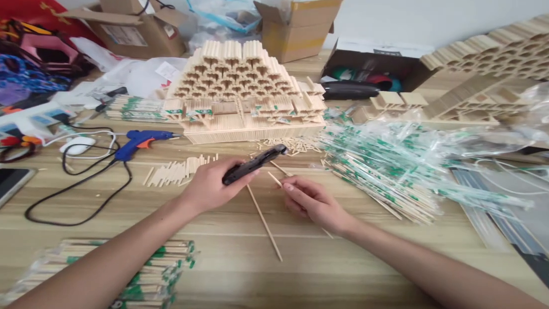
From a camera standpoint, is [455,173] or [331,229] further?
[455,173]

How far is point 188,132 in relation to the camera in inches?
14.32

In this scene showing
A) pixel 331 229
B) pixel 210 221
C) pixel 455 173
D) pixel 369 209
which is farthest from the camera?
pixel 455 173

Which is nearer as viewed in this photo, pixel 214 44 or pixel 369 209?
pixel 214 44

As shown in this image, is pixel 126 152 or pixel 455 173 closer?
pixel 126 152

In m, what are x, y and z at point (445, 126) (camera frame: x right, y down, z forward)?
(0.522, -0.119, 0.522)

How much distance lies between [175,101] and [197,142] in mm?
142

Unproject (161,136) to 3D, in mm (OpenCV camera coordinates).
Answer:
(-314, -66, 411)

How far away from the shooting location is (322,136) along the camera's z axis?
466mm

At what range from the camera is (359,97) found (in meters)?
0.655

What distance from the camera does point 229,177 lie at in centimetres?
25.7

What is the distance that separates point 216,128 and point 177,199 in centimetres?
21.8

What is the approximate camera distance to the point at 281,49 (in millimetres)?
730

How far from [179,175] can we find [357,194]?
1.351 feet

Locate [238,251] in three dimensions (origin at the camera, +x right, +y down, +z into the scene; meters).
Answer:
(-0.064, 0.222, 0.288)

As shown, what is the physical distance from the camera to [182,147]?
419 mm

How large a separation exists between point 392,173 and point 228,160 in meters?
0.376

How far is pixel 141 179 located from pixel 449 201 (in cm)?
70.3

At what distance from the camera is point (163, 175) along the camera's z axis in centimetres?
36.1

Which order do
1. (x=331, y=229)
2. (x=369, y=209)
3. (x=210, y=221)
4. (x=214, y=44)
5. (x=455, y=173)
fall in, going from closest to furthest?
(x=214, y=44)
(x=331, y=229)
(x=210, y=221)
(x=369, y=209)
(x=455, y=173)

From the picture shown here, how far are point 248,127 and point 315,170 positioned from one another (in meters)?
0.219

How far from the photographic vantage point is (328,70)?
723 mm

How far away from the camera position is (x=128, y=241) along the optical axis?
8.58 inches
